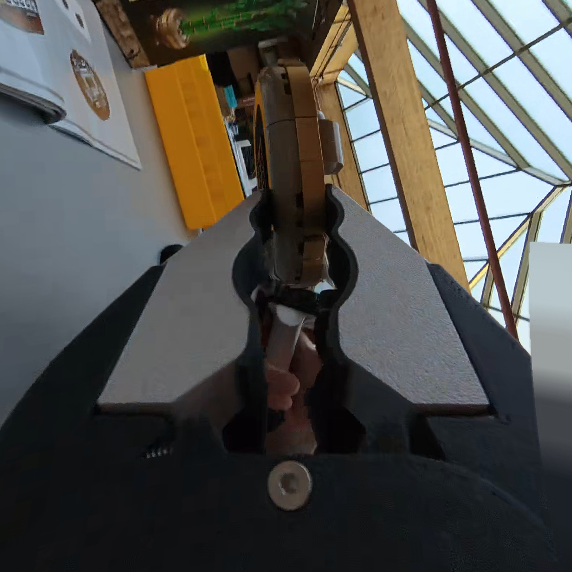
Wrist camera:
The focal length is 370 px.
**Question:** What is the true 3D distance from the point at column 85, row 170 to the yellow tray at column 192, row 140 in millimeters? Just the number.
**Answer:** 378

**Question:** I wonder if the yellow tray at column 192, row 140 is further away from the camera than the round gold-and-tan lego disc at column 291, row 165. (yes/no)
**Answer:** Yes

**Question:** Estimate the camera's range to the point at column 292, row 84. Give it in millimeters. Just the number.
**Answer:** 120

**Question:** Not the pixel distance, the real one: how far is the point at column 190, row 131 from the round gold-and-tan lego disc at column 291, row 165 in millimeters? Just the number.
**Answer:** 534

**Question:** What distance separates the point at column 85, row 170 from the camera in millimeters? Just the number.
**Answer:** 245

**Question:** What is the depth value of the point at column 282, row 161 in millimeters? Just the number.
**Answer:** 121

